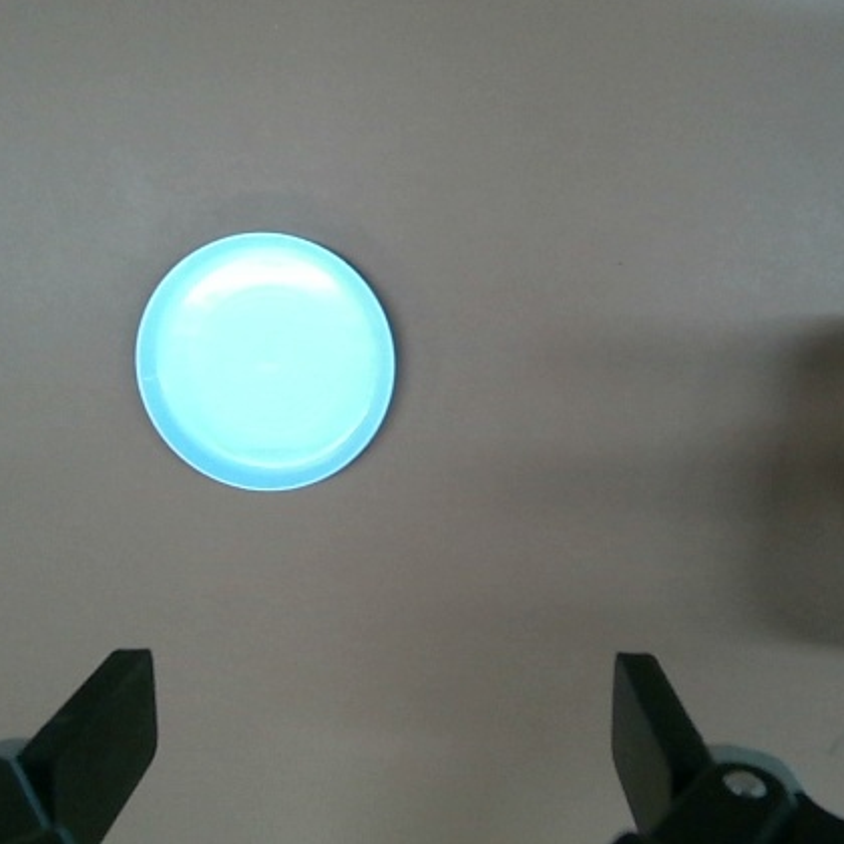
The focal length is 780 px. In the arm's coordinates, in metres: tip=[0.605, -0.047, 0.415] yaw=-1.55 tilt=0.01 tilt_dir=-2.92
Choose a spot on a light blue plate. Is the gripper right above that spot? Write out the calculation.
Light blue plate: pixel (262, 344)
Spot straight below the gripper: (417, 428)
Error right in the picture: about -0.112 m
Error up in the picture: about 0.064 m
Picture right, in the arm's axes = (cos(yaw), sin(yaw)) = (cos(-1.55), sin(-1.55)) = (0.021, -1.000)
Picture up, in the arm's axes = (-sin(yaw), cos(yaw)) = (1.000, 0.021)
Move = error right * picture right + error up * picture up = -0.112 * (0.021, -1.000) + 0.064 * (1.000, 0.021) = (0.062, 0.113) m
Goal = tip + move = (0.605, -0.047) + (0.062, 0.113) = (0.667, 0.066) m
Length of the move = sqrt(0.062^2 + 0.113^2) = 0.129 m
Lined up (within 0.02 m)? 0.129 >= 0.02, so no
